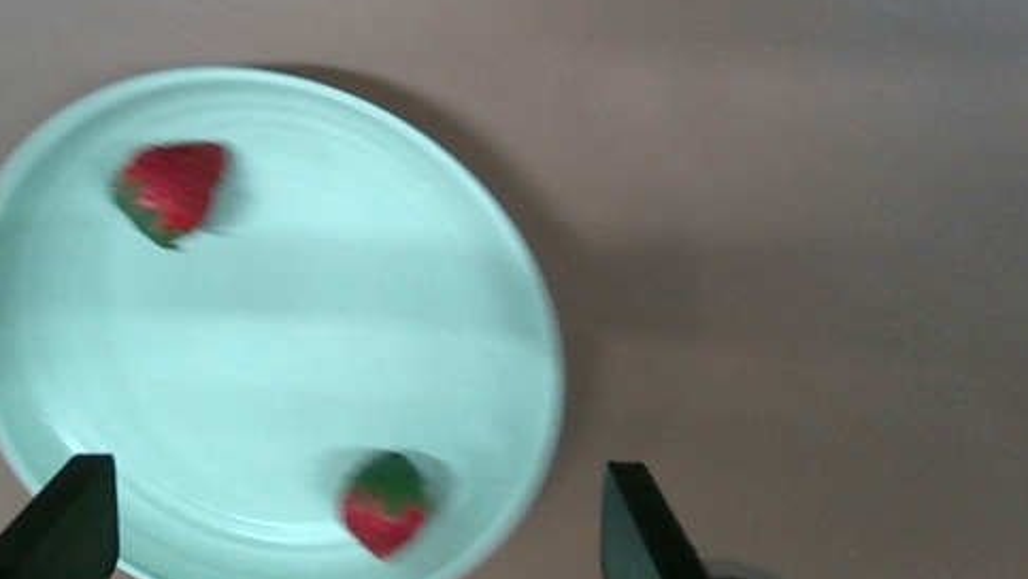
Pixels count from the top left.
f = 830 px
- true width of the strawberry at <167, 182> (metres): 0.035
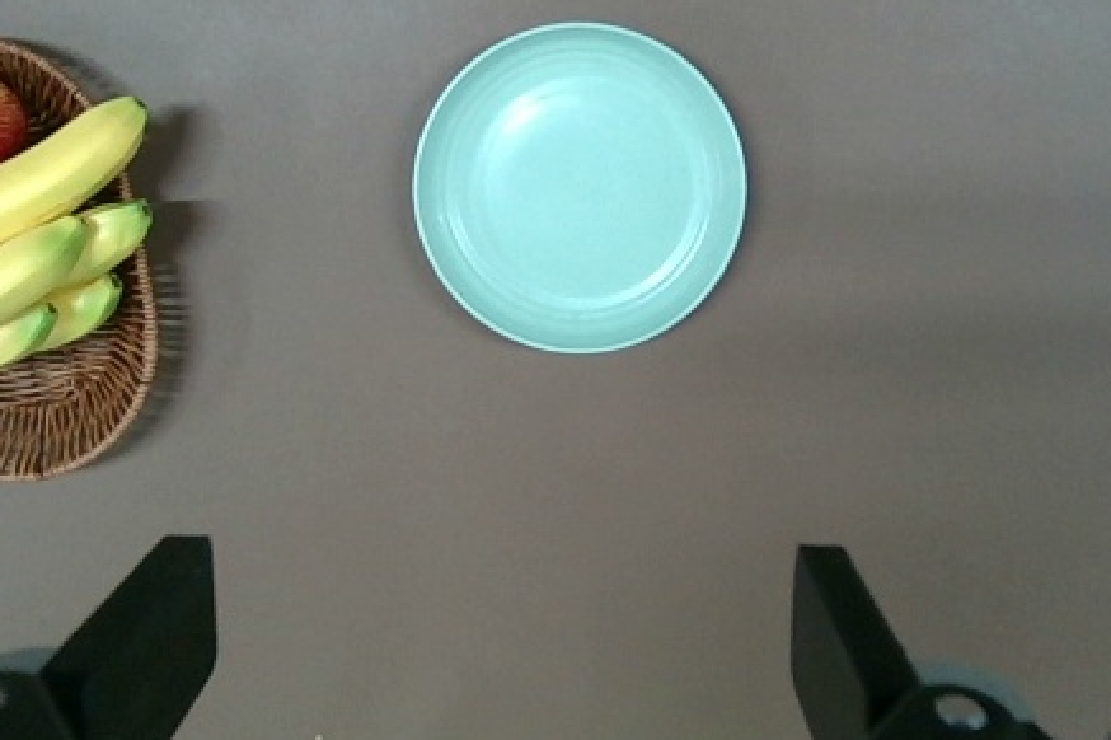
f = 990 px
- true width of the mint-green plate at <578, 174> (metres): 0.198
